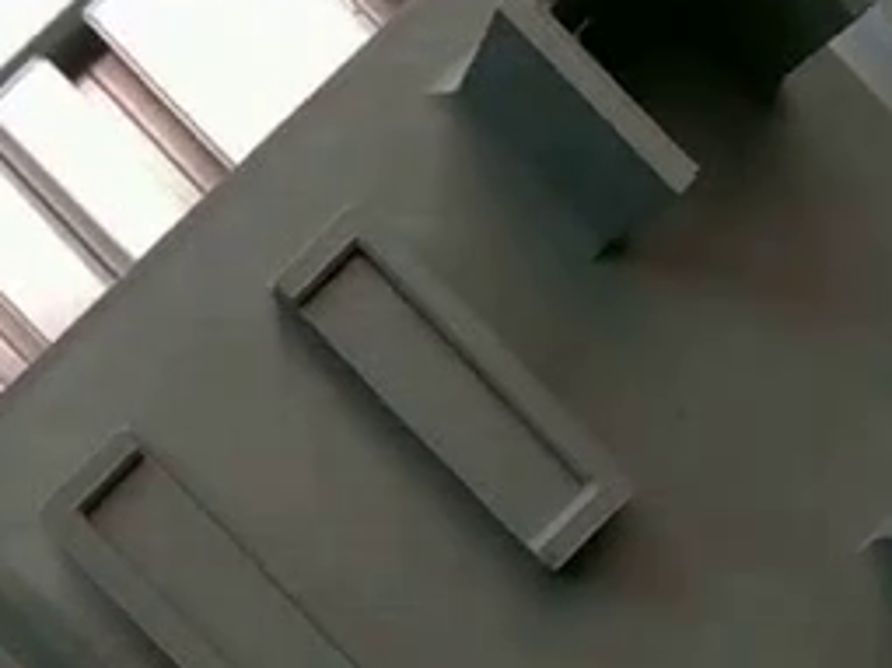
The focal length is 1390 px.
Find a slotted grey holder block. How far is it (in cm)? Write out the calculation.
Pixel: (383, 313)
Endpoints: (316, 245), (596, 529)
Size in the image = sqrt((596 - 316)**2 + (529 - 245)**2) = 399 px
Actual size ~ 5.7 cm
Depth = focal length * actual size / size in the image = 1390 * 5.7 / 399 = 19.9 cm
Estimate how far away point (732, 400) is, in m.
0.21
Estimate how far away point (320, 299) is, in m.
0.20
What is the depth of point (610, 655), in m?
0.21
